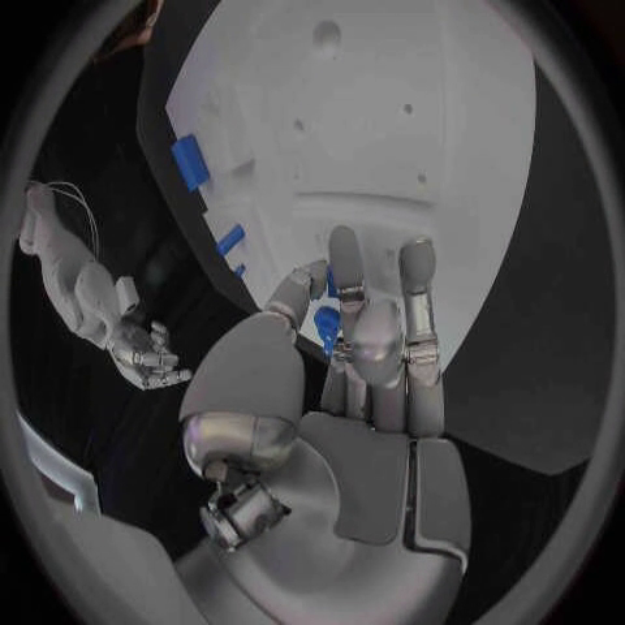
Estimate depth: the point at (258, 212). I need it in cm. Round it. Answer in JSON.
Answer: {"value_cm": 18}
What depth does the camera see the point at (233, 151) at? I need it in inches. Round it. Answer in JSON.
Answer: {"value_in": 5}
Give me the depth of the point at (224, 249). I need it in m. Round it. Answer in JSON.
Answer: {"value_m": 0.19}
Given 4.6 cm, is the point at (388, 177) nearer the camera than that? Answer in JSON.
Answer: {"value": false}
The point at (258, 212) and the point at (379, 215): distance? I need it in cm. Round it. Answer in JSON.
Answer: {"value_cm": 13}
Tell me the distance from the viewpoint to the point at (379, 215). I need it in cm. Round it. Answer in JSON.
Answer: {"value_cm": 11}
